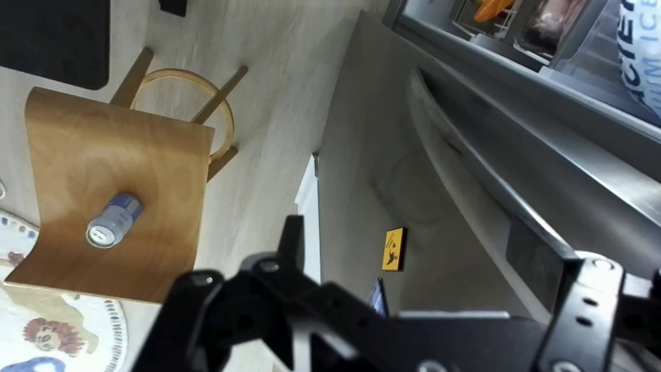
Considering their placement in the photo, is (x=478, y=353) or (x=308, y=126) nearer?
(x=478, y=353)

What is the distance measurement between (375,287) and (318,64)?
1061mm

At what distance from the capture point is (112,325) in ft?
6.676

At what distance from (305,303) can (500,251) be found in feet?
0.429

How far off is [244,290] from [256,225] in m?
1.647

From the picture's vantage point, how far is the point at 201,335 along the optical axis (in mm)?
88

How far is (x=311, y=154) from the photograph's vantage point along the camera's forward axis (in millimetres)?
1563

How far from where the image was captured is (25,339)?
2061 mm

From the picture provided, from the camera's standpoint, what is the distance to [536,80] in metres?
0.467

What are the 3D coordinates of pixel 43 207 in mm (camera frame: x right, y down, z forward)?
(-654, 48, 855)

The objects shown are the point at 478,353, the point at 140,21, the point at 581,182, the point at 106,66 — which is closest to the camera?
the point at 478,353

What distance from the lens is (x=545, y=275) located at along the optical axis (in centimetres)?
13.1

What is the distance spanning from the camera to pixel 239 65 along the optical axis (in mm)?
1371

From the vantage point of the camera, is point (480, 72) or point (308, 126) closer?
point (480, 72)

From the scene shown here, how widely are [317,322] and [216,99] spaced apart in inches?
46.33

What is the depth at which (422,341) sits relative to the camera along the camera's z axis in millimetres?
79

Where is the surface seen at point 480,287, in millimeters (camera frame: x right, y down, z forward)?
(113, 78, 291)
